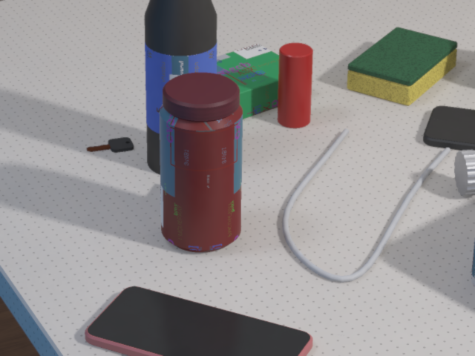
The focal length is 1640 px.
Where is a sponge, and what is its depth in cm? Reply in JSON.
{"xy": [401, 66], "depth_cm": 153.1}
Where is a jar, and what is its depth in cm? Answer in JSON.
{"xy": [200, 162], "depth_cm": 124.6}
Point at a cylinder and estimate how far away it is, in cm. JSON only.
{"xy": [295, 85], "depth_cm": 145.5}
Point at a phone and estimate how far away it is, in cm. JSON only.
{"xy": [188, 329], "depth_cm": 118.7}
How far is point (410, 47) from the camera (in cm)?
156.8
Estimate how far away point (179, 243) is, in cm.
128.8
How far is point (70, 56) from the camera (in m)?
1.604
